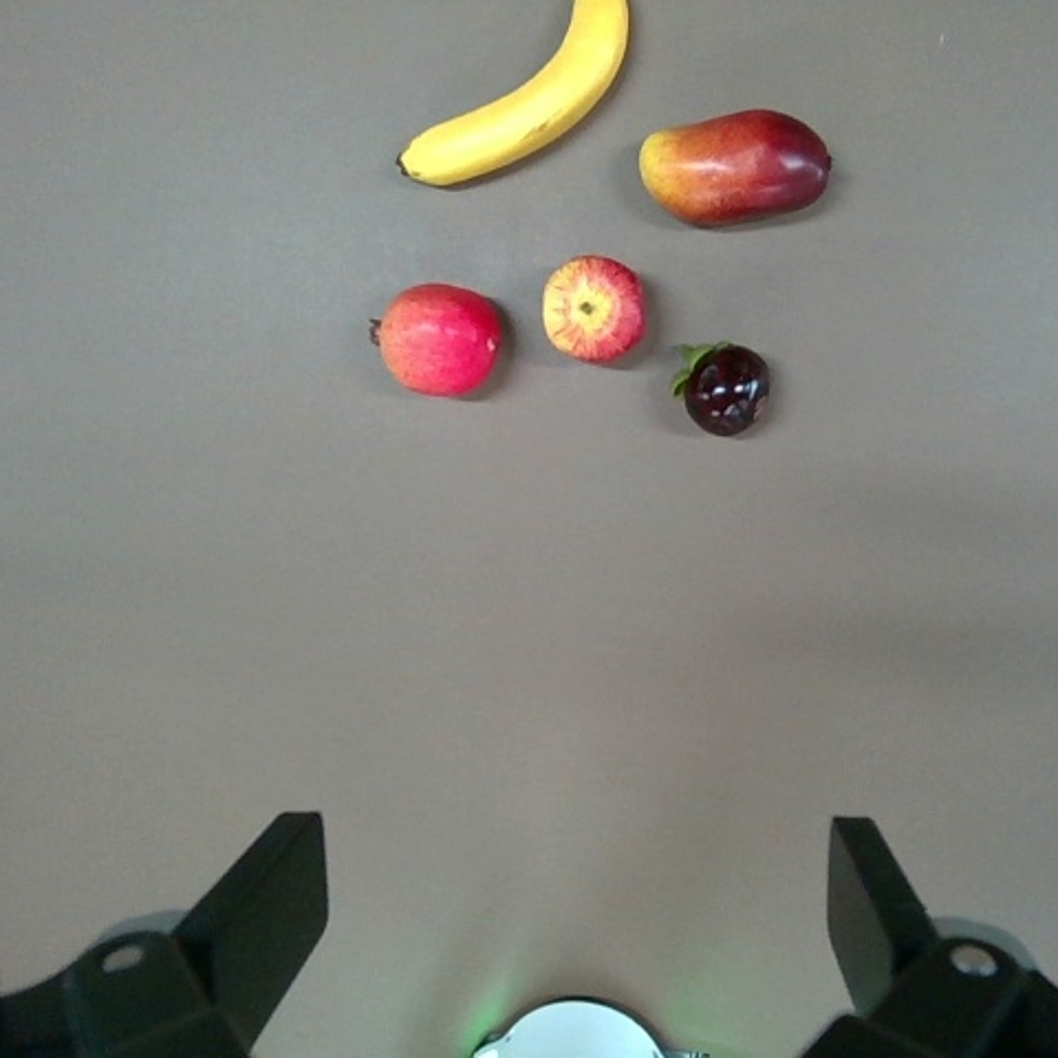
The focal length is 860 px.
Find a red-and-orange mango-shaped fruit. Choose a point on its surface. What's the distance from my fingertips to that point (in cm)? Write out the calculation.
Where the fingertips would meet: at (577, 861), depth ≈ 16.4 cm
Red-and-orange mango-shaped fruit: at (739, 166), depth ≈ 53.0 cm
Ahead = object depth - fingertip depth = 53.0 - 16.4 = 36.6 cm
Right of the fingertips ≈ 7.8 cm
Down from the fingertips ≈ -29.4 cm
Straight-line distance = sqrt(ahead^2 + right^2 + down^2) = sqrt(36.6^2 + 7.8^2 + (-29.4)^2) = 47.6 cm
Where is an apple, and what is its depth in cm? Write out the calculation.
Pixel: (591, 307)
Opposite edges: (594, 256), (594, 362)
Size in pixels = 362 - 256 = 106 px
True size ≈ 6.7 cm
Distance from the camera = focal length * true size / size in pixels = 860 * 6.7 / 106 = 54.4 cm
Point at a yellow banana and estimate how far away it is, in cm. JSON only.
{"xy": [488, 137], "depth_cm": 55.7}
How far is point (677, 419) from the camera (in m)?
0.620
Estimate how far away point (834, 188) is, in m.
0.581
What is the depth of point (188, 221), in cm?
61.5
